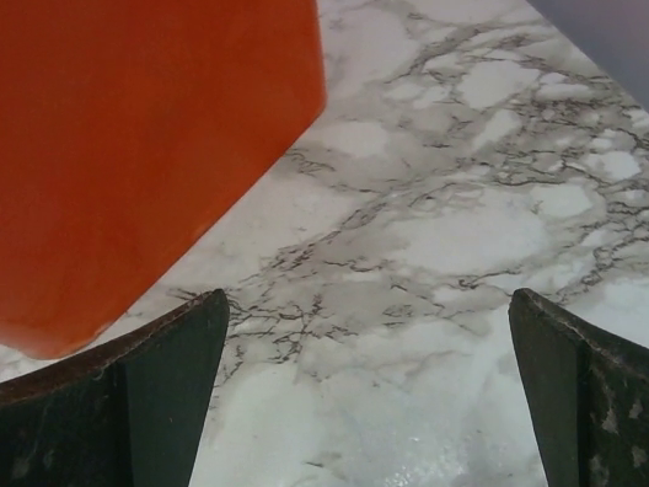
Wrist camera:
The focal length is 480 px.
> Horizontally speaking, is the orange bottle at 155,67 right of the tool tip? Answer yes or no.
no
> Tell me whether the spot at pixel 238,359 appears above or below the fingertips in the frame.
The spot at pixel 238,359 appears below the fingertips in the frame.
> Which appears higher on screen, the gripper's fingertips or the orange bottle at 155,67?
The orange bottle at 155,67 is higher in the image.
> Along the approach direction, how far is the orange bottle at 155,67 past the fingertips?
9.3 cm or so.
